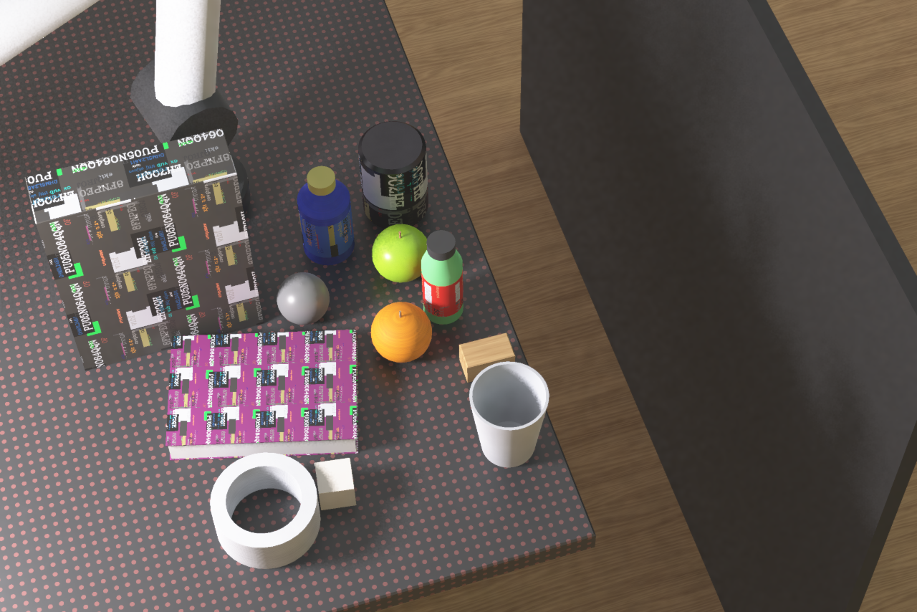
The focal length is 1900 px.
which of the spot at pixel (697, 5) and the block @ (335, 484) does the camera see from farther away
The spot at pixel (697, 5).
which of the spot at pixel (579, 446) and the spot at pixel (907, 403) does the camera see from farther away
The spot at pixel (579, 446).
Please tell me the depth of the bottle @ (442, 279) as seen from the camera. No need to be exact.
7 feet.
